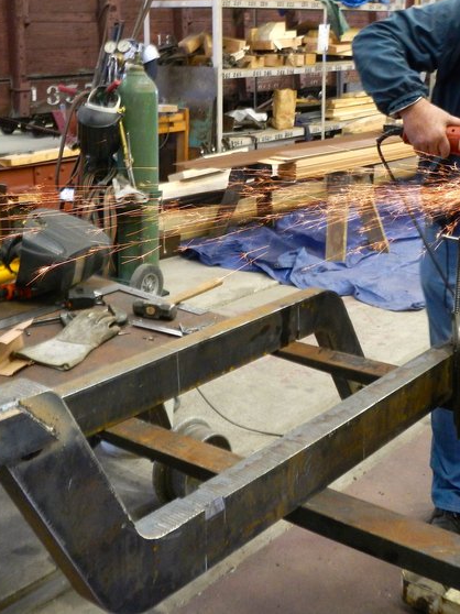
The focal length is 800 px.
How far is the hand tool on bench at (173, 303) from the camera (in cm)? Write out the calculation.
Opposite edges: (132, 309), (223, 283)
Physical size ≈ 29.4 cm
Size in pixels = √((223 − 132)² + (309 − 283)²) = 95 px
Distance = focal length × physical size ÷ size in pixels = 800 × 29.4 ÷ 95 = 247.6 cm
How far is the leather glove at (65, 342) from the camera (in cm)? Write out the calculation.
Opposite edges: (37, 363), (117, 312)
Physical size ≈ 26.7 cm
Size in pixels = √((117 − 37)² + (363 − 312)²) = 95 px
Distance = focal length × physical size ÷ size in pixels = 800 × 26.7 ÷ 95 = 224.8 cm
